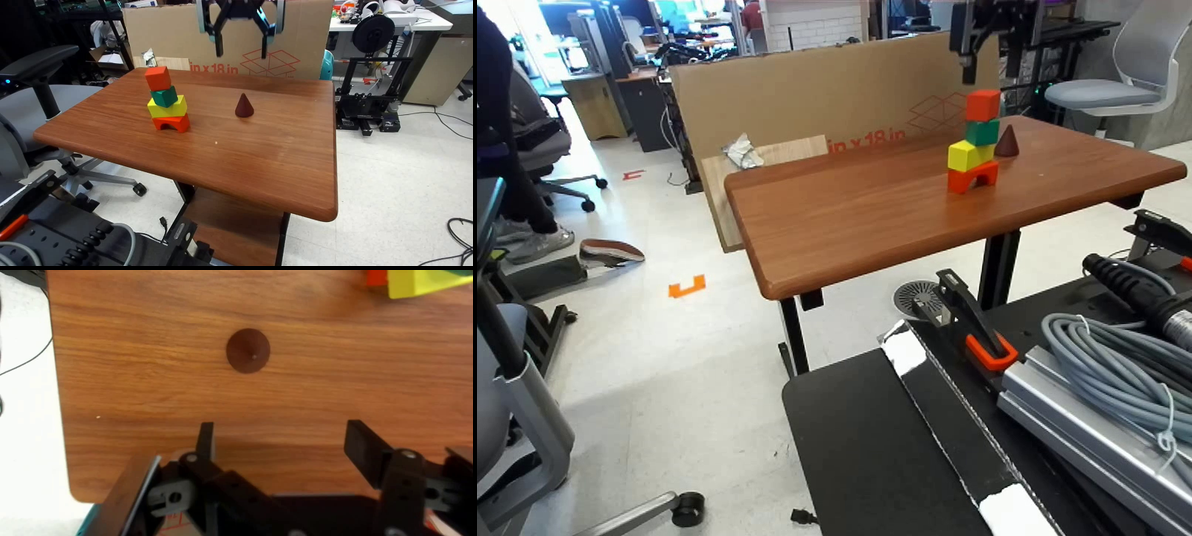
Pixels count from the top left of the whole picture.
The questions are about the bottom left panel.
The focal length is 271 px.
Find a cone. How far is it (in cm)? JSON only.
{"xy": [246, 352], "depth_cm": 23.9}
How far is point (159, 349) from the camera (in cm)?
23.5
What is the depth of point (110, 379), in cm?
24.1
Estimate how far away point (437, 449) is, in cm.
27.4
